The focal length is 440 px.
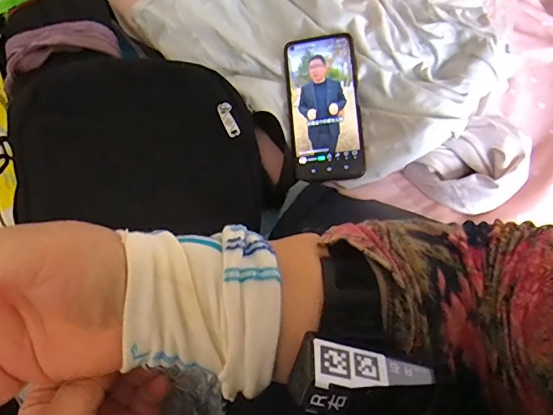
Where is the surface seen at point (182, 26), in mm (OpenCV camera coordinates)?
(-106, -205, 500)

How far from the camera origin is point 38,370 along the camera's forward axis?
0.771ft

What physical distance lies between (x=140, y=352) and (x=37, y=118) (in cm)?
27.4

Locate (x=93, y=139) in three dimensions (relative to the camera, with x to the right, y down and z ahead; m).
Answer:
(-0.174, -0.064, 0.418)

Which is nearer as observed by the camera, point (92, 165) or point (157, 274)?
point (157, 274)

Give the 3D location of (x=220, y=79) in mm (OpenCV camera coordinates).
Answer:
(-58, -133, 459)

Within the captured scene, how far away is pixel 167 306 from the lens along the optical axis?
227 mm

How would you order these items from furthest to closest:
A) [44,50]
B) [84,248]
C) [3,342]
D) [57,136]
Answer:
[44,50]
[57,136]
[3,342]
[84,248]

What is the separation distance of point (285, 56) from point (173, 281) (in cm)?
34.2

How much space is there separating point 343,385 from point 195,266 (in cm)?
9.5

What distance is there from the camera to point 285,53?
493mm

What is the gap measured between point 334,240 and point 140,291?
11.1 cm

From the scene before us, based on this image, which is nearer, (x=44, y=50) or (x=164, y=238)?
(x=164, y=238)

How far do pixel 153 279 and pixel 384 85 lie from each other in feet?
1.147

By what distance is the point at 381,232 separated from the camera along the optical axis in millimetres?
269

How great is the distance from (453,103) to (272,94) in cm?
19.0

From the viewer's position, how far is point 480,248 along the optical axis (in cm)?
26.2

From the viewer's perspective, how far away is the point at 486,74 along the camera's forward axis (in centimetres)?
45.8

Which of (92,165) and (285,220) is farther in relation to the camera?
(285,220)

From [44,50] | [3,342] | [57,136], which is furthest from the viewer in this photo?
[44,50]

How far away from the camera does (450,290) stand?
9.69 inches

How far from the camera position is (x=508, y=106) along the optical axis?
1.727ft

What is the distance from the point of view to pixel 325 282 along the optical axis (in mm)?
249
